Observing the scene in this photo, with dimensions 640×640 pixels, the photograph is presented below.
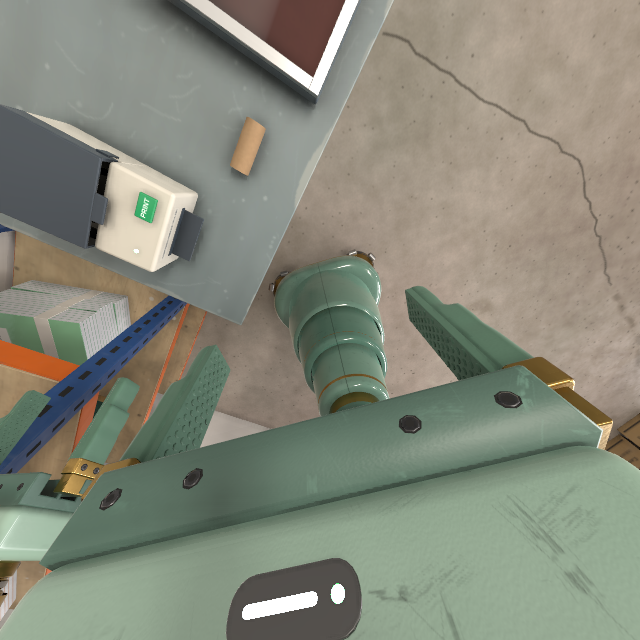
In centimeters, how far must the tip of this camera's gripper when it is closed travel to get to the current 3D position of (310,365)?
58.7

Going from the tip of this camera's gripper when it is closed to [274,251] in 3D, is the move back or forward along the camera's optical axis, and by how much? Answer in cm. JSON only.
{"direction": "forward", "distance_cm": 36.1}

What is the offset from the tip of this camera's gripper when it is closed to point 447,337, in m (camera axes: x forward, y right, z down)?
(-0.050, 0.054, 0.000)

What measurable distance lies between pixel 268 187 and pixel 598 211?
1675 mm

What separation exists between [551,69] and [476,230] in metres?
0.610

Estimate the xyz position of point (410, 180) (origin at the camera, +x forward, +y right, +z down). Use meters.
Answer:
(1.157, 0.401, -0.618)

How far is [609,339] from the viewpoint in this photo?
5.313 feet

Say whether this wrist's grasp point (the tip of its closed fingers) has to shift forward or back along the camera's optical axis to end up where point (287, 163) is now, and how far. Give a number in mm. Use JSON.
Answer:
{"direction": "forward", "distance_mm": 297}

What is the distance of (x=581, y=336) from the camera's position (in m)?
1.596

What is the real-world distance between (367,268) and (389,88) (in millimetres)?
691

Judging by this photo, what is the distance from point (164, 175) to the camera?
0.439 meters

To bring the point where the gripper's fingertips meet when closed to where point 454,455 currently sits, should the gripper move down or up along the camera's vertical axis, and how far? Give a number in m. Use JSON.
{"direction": "down", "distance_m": 0.018}

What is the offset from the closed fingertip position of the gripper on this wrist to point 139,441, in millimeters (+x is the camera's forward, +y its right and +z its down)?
(-57, -62, 37)

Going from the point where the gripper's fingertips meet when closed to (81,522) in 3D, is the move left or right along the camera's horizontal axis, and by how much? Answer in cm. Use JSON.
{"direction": "left", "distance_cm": 4.9}

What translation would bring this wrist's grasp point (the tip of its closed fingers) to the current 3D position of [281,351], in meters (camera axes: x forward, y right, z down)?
(1.363, -0.219, 0.176)

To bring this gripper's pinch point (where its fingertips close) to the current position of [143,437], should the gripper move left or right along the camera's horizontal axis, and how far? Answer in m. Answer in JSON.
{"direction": "left", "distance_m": 0.061}

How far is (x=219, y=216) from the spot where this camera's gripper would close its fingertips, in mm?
423

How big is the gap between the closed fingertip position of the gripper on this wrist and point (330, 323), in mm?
605

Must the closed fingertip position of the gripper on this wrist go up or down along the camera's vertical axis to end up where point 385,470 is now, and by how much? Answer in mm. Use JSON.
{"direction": "down", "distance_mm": 21}

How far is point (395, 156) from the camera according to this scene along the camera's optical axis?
1112 mm
